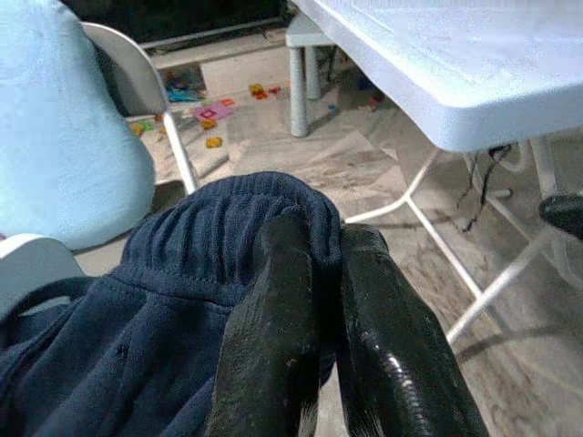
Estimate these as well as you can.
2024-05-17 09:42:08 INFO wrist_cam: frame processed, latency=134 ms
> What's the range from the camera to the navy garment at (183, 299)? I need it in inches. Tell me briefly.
4.5 inches.
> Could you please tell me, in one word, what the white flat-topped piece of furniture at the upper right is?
Table
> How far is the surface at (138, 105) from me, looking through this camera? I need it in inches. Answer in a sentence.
It's about 28.4 inches away.
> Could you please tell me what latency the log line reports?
The log line reports a latency of 134 ms.
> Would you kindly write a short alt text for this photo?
Black gripper fingers hold a dark navy garment beside white furniture, with colorful items scattered on the floor behind.
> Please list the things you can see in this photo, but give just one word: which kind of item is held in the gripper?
Clothing
